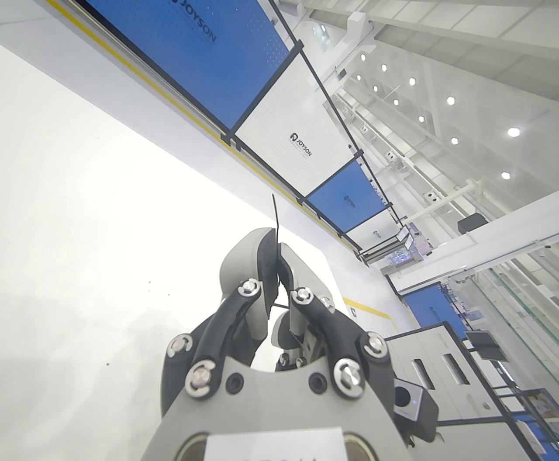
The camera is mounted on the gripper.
I need the depth offset of the spot at [259, 169] relative to the spot at [78, 63], please. Report lengths in m. Answer in a sentence.
Along the optical axis, the spot at [259, 169] is offset behind the spot at [78, 63] by 1.2 meters.

Which is the more distant of the spot at [456, 28] and the spot at [466, 309]? Answer in a sentence.
Between the spot at [466, 309] and the spot at [456, 28], the one that lies farther from the camera is the spot at [466, 309].

What is the depth value of the spot at [167, 169] (m)? Answer in a sentence.
The z-distance from the camera to the spot at [167, 169] is 0.4 meters.

Report the depth value at the spot at [496, 133]. Report lengths in m. Answer in a sentence.
The distance between the lens and the spot at [496, 133] is 3.6 meters.

